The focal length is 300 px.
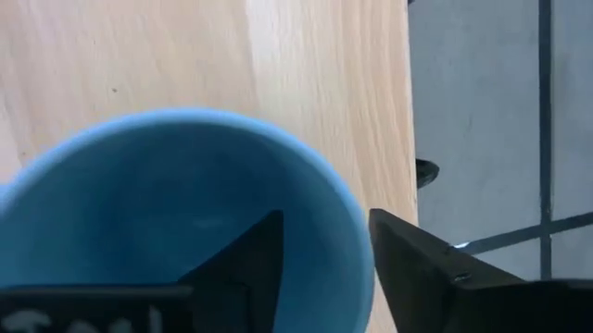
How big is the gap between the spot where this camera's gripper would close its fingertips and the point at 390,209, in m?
0.083

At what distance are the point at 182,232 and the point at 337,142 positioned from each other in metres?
0.093

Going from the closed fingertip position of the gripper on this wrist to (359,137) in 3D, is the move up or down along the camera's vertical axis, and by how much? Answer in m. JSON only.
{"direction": "up", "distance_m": 0.036}

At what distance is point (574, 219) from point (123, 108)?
7.163 feet

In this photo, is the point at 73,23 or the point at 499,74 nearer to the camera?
the point at 73,23

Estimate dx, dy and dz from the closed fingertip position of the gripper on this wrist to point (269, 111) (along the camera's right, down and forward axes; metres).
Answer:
(-0.025, -0.048, 0.046)

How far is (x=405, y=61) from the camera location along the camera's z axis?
0.170 metres

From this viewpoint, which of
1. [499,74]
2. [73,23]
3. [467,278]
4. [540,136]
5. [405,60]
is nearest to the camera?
[467,278]

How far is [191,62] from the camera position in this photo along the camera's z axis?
14.3cm

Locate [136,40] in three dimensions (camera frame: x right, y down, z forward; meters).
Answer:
(-0.074, -0.059, 0.136)

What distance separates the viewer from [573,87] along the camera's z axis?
4.912ft

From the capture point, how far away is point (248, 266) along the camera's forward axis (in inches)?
2.62

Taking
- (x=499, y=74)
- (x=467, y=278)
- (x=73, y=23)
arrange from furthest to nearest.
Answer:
(x=499, y=74), (x=73, y=23), (x=467, y=278)

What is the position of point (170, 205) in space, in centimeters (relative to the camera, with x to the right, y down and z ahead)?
(-6.1, 1.8, 14.5)

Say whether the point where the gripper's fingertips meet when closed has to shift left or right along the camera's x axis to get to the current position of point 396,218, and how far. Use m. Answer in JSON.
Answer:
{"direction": "right", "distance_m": 0.021}

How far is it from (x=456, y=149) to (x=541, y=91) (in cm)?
55.2

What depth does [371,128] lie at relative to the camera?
0.170 meters

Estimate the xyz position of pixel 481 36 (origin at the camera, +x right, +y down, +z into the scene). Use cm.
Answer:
(81.4, -58.7, 132.5)

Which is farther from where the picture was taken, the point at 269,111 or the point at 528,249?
the point at 528,249

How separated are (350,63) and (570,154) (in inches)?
77.18

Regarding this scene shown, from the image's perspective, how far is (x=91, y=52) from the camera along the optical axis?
13.3cm

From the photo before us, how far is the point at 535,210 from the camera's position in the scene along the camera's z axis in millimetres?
1537

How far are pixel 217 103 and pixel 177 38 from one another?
34 mm

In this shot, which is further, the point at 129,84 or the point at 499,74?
the point at 499,74

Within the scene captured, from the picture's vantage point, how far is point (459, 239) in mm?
1436

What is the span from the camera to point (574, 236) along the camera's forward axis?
1631mm

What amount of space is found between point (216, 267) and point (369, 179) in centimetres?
12.5
